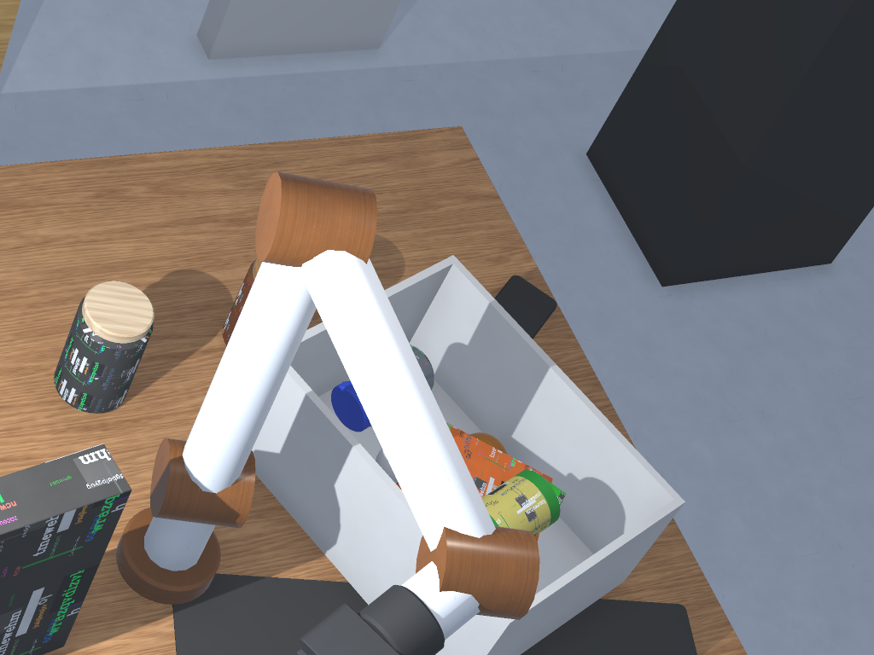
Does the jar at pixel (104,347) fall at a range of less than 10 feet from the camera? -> yep
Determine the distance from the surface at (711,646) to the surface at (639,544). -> about 0.6 feet
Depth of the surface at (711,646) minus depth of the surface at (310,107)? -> about -5.3 feet
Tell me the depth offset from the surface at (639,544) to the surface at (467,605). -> about -1.6 feet
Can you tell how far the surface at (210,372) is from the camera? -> about 8.3 feet
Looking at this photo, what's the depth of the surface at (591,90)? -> about 14.6 feet
